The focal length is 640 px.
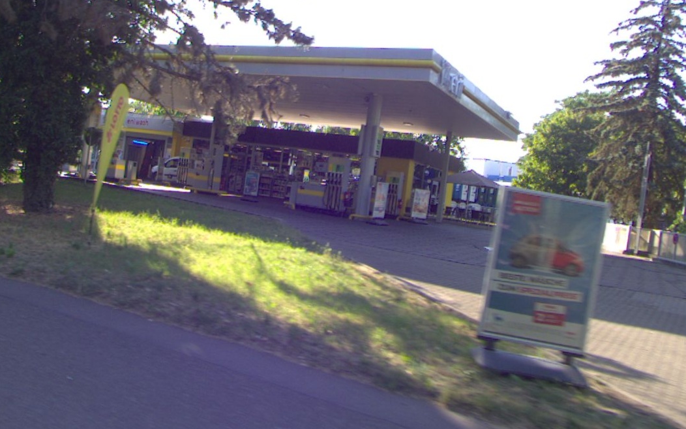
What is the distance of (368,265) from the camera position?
12274 mm

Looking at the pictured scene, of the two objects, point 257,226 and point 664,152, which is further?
point 664,152

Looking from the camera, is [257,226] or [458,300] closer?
[458,300]

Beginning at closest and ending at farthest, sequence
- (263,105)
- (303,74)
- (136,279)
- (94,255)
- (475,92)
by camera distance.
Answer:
(136,279) → (94,255) → (263,105) → (303,74) → (475,92)

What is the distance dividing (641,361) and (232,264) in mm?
5433

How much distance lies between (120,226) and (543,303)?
8954 millimetres

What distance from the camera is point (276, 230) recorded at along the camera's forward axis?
15608 millimetres

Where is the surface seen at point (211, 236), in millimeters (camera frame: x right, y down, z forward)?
(-2599, 414, 12603)

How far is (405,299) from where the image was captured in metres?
8.68

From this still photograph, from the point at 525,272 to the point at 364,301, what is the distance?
2755 millimetres

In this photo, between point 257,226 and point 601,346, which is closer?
point 601,346

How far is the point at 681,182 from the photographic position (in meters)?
29.3

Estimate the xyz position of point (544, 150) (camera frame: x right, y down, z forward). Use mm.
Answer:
(16251, -4979, 52733)

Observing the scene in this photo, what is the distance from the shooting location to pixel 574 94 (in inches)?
2367

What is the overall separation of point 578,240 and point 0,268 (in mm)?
6153

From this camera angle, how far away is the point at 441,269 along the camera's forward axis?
13.4 meters

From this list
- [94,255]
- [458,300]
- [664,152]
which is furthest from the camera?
[664,152]

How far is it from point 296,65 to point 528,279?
57.7 feet

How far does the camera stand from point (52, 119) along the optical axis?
12.2 meters

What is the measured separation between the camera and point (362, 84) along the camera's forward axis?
73.5 feet

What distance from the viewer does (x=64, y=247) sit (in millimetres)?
8940

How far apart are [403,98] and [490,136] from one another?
398 inches

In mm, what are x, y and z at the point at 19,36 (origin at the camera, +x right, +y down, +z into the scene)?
(-6639, -3501, 12736)
